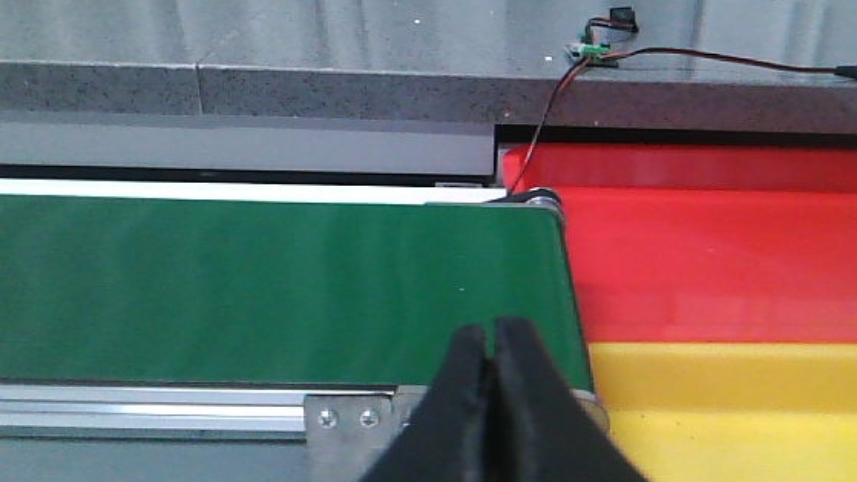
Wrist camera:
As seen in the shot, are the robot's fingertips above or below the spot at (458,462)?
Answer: Above.
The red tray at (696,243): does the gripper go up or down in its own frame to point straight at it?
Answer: Down.
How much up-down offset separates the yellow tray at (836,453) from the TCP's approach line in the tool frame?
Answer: Down by 17.3 centimeters.
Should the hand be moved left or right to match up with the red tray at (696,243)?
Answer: Right.
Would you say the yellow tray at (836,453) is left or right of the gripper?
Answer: Right.
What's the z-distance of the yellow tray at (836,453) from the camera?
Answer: 35.3 centimeters.
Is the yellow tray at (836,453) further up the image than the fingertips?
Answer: No.
